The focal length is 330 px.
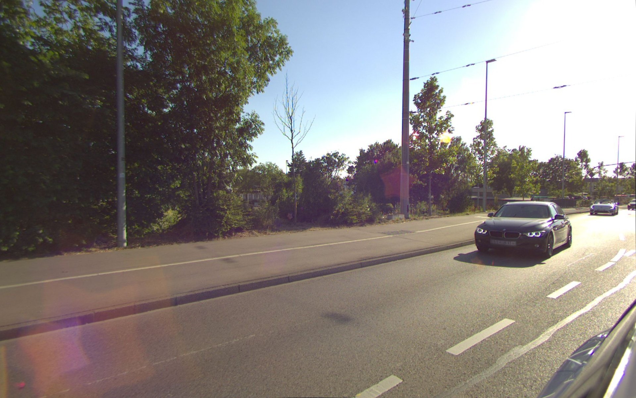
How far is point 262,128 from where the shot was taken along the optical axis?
10.9m

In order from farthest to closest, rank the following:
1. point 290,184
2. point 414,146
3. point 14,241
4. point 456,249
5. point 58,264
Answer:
1. point 414,146
2. point 290,184
3. point 456,249
4. point 14,241
5. point 58,264

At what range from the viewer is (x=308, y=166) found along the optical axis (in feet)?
44.8

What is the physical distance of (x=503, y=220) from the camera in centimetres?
907

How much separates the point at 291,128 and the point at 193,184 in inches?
164

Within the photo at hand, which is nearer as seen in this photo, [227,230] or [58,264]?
[58,264]

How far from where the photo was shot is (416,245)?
30.9 ft

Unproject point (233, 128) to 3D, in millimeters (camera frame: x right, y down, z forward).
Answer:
(-2665, -2122, 10928)

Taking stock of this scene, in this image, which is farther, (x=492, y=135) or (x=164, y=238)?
(x=492, y=135)

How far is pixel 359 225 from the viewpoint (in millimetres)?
13802

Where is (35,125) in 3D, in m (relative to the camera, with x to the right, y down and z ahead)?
(-6.48, -1.56, 7.65)

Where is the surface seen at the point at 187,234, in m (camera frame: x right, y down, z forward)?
(-3.68, 1.11, 9.58)

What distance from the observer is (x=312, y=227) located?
40.1 feet

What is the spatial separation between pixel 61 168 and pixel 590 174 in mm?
66690

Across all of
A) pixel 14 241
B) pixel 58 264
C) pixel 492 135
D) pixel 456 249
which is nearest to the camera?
pixel 58 264

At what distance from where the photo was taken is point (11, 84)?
20.0ft

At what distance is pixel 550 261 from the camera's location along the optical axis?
758 centimetres

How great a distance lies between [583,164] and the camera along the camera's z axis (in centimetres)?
5308

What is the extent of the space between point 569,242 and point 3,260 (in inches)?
590

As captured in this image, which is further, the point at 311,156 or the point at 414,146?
the point at 414,146

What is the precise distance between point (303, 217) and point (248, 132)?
4441 mm

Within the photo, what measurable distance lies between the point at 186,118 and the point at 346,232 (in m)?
6.15

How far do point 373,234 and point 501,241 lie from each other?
387cm
